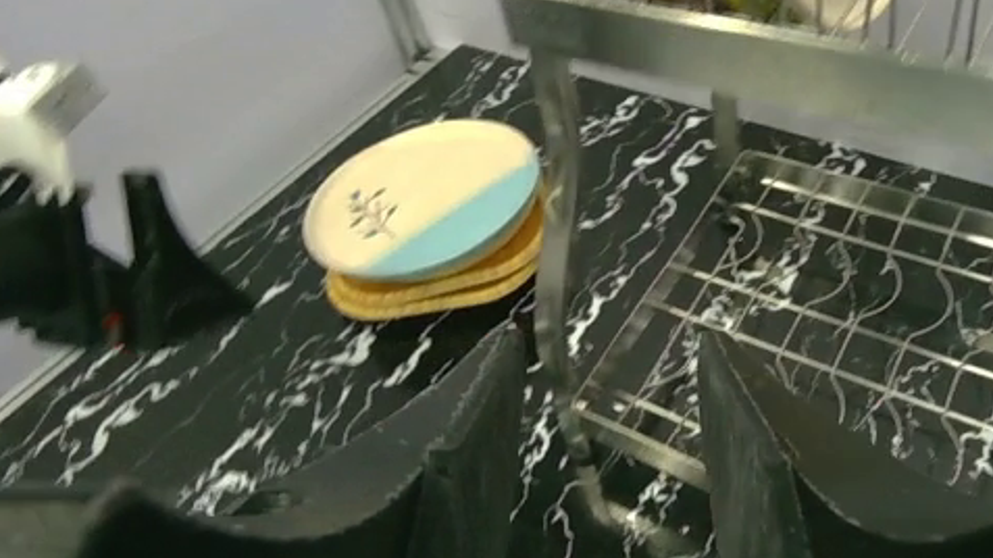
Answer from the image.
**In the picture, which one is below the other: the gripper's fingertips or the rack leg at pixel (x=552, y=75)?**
The gripper's fingertips

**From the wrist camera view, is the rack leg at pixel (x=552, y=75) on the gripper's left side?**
Yes

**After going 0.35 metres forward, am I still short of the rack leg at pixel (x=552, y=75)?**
No

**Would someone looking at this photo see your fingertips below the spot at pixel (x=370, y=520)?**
No

